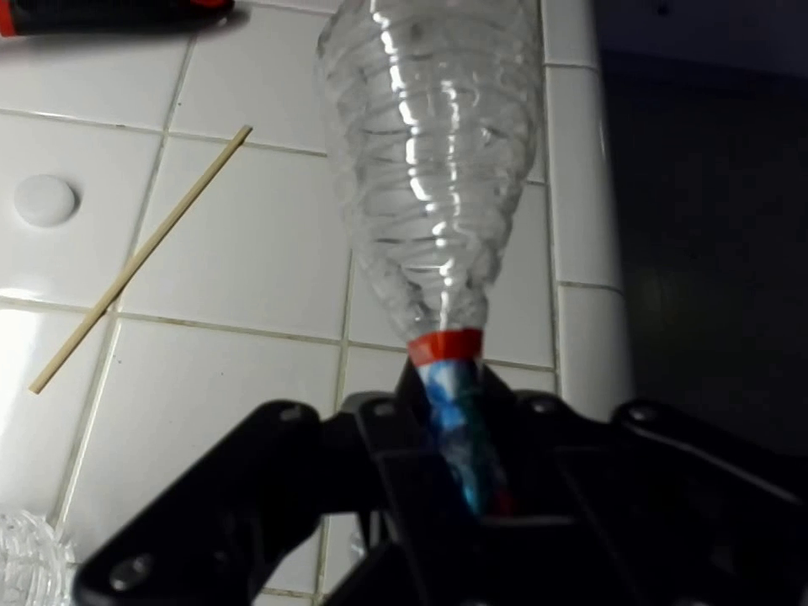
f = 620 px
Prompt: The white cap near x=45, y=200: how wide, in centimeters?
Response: About 3.4cm.

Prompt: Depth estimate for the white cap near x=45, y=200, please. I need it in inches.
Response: About 13.0in.

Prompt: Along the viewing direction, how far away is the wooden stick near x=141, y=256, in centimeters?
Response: About 31.9cm.

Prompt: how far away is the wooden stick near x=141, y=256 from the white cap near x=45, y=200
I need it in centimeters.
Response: About 6.5cm.

